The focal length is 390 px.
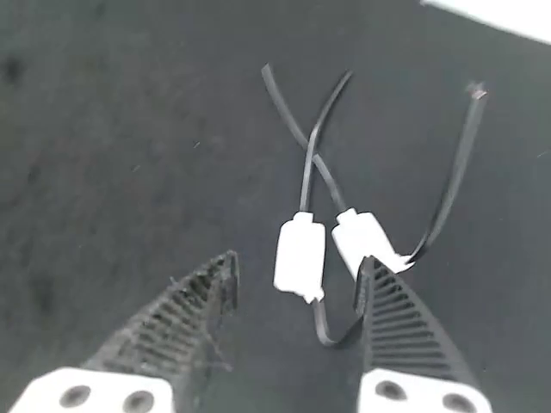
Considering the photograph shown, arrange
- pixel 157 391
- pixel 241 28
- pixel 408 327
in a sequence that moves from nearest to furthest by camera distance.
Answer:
pixel 157 391, pixel 408 327, pixel 241 28

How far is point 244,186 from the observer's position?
291mm

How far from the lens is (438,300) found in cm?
31.3

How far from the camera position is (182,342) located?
0.090 m

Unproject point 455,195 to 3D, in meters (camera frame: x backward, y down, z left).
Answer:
(-0.321, -0.004, -0.151)

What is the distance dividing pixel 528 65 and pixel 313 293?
0.275 meters

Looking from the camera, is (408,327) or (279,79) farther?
(279,79)

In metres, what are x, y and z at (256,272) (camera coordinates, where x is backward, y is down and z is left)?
(-0.288, 0.053, 0.011)

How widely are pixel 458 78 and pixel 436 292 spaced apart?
17.9 cm

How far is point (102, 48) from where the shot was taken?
278 mm

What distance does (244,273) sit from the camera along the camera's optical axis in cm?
28.7

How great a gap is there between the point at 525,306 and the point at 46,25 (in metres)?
0.428

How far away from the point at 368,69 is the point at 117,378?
29.9cm

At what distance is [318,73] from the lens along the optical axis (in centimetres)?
30.8

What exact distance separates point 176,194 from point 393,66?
0.201 meters

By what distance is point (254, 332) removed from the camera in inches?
11.23

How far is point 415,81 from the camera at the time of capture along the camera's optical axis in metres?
0.323

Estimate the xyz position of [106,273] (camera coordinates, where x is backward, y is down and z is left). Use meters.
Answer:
(-0.268, 0.050, 0.112)

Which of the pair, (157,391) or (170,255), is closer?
(157,391)

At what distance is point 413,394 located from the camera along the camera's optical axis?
0.073 metres

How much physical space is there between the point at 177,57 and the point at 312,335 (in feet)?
0.752

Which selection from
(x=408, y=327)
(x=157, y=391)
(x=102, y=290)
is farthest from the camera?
(x=102, y=290)

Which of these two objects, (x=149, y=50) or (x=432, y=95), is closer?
(x=149, y=50)
